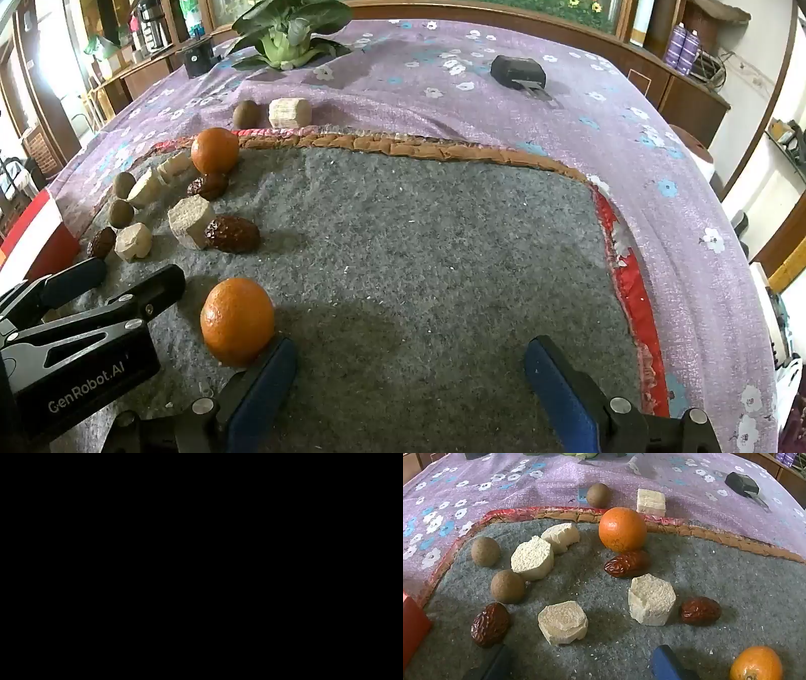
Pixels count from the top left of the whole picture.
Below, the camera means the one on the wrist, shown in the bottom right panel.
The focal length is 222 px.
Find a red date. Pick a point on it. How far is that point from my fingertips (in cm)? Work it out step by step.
Where the fingertips would meet: at (580, 651), depth: about 13.1 cm
Red date: at (627, 564), depth: about 14.8 cm
Ahead = object depth - fingertip depth = 14.8 - 13.1 = 1.7 cm
Right of the fingertips: about 3.2 cm
Down from the fingertips: about -5.4 cm
Total distance = sqrt(ahead^2 + right^2 + down^2) = sqrt(1.7^2 + 3.2^2 + (-5.4)^2) = 6.5 cm
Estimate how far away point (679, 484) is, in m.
0.264
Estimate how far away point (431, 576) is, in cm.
15.5
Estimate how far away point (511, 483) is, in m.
0.260
